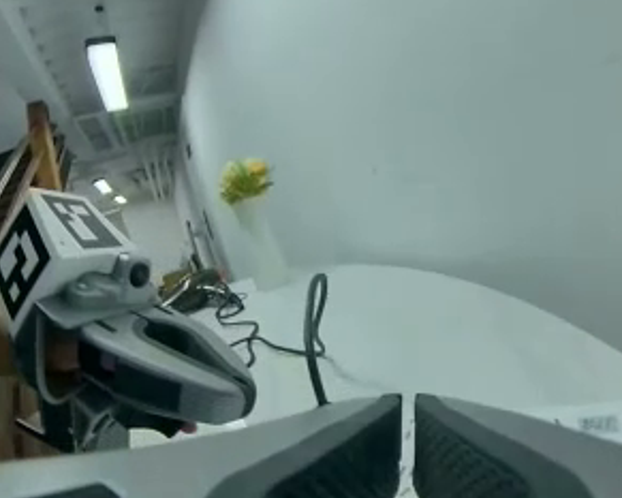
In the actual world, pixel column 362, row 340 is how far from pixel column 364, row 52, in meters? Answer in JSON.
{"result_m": 0.555}
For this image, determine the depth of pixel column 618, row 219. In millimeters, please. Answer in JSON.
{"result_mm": 264}
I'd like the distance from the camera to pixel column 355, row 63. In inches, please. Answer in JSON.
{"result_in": 24.7}
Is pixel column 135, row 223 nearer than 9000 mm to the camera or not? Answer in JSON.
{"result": true}
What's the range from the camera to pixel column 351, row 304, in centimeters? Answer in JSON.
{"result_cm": 56.8}
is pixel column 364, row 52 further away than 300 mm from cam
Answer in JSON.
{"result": true}
